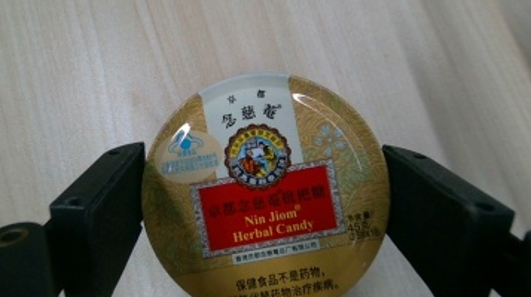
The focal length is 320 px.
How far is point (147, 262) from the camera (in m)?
0.123
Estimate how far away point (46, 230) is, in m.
0.063
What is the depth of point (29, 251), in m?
0.056
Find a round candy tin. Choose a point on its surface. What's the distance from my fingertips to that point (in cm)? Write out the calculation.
Where the fingertips would meet: pixel (254, 156), depth ≈ 11.2 cm
Round candy tin: pixel (265, 204), depth ≈ 7.8 cm
Ahead = object depth - fingertip depth = 7.8 - 11.2 = -3.4 cm
Right of the fingertips ≈ 0.0 cm
Down from the fingertips ≈ 0.9 cm
Straight-line distance = √(ahead² + right² + down²) = √((-3.4)² + 0.0² + 0.9²) = 3.5 cm
